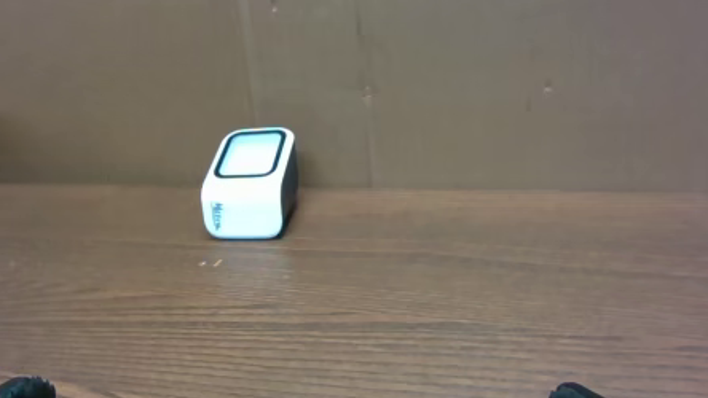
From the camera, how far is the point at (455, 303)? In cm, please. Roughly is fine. 43 cm.
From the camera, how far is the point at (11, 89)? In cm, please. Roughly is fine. 75 cm.
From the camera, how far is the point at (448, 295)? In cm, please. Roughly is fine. 44 cm.
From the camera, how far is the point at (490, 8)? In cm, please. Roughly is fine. 55 cm.
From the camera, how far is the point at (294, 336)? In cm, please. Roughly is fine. 40 cm.
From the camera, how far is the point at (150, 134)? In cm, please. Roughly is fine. 72 cm.
